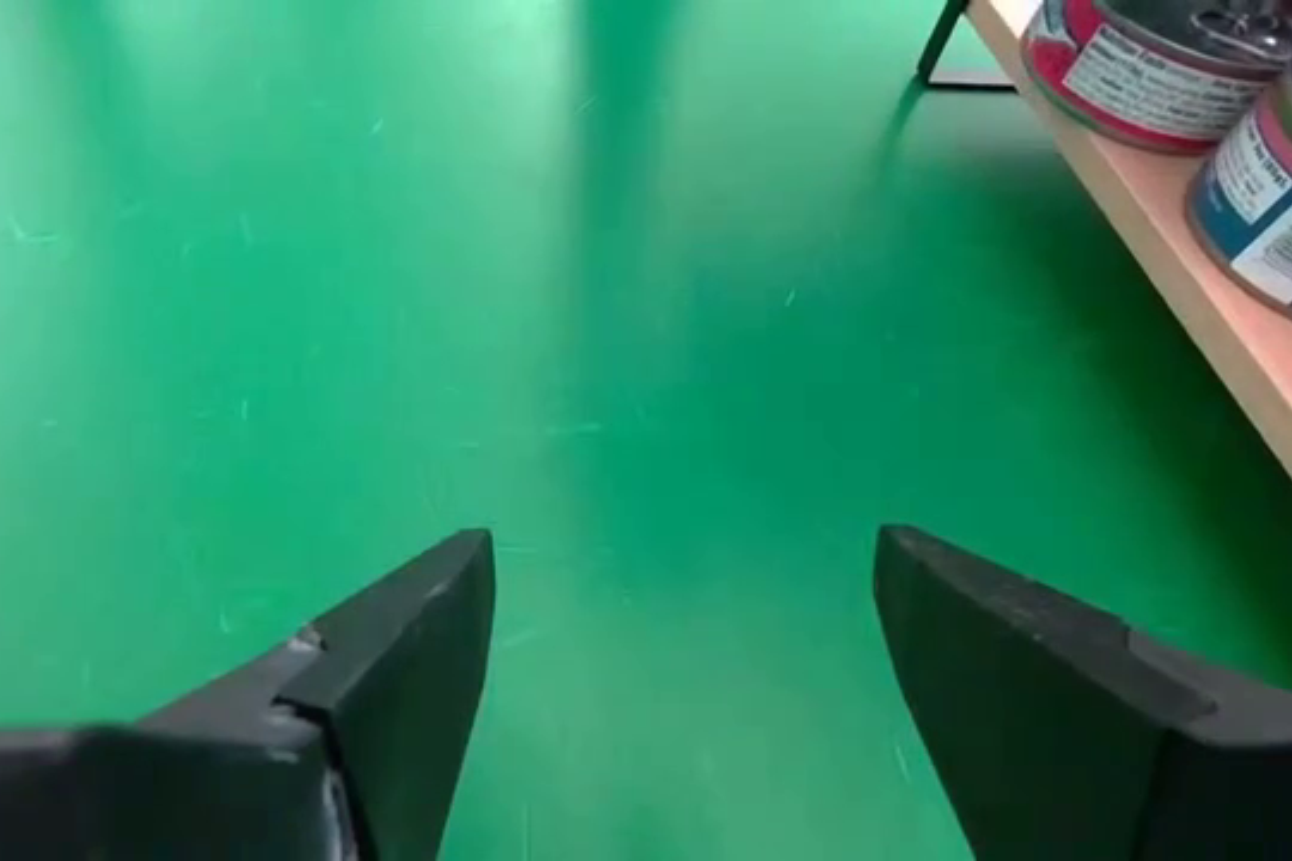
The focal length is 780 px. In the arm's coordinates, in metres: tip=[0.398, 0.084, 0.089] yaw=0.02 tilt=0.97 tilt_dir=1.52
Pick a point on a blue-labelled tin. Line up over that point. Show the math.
Blue-labelled tin: pixel (1278, 216)
Going straight down, the gripper lands at: (615, 725)
Gap right in the image ≈ 0.179 m
Gap up in the image ≈ 0.126 m
Image right, in the arm's axes = (cos(yaw), sin(yaw)) = (cos(0.02), sin(0.02)) = (1.000, 0.020)
Image up, in the arm's axes = (-sin(yaw), cos(yaw)) = (-0.020, 1.000)
Move = gap right × image right + gap up × image up = 0.179 × (1.000, 0.020) + 0.126 × (-0.020, 1.000) = (0.176, 0.130) m
New position = tip + move = (0.398, 0.084) + (0.176, 0.130) = (0.574, 0.214) m
Length of the move = √(0.176² + 0.130²) = 0.219 m
Lined up before the move (within 0.02 m)? 0.219 ≥ 0.02, so no
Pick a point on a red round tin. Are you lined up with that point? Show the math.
Red round tin: pixel (1156, 68)
Going straight down, the gripper lands at: (615, 725)
Gap right in the image ≈ 0.168 m
Gap up in the image ≈ 0.193 m
Image right, in the arm's axes = (cos(yaw), sin(yaw)) = (cos(0.02), sin(0.02)) = (1.000, 0.020)
Image up, in the arm's axes = (-sin(yaw), cos(yaw)) = (-0.020, 1.000)
Move = gap right × image right + gap up × image up = 0.168 × (1.000, 0.020) + 0.193 × (-0.020, 1.000) = (0.164, 0.196) m
New position = tip + move = (0.398, 0.084) + (0.164, 0.196) = (0.562, 0.280) m
Length of the move = √(0.164² + 0.196²) = 0.256 m
Lined up (within 0.02 m)? 0.256 ≥ 0.02, so no
